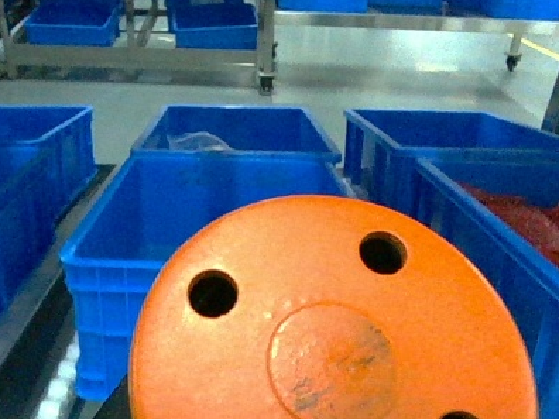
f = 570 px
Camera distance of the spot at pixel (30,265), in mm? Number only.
830

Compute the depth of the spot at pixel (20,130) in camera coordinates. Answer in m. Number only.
1.345

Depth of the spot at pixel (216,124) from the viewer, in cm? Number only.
136.7

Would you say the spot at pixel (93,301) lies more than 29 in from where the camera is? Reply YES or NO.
NO

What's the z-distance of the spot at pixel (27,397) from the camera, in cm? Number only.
58.9

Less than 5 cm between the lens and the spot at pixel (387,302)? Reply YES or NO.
NO

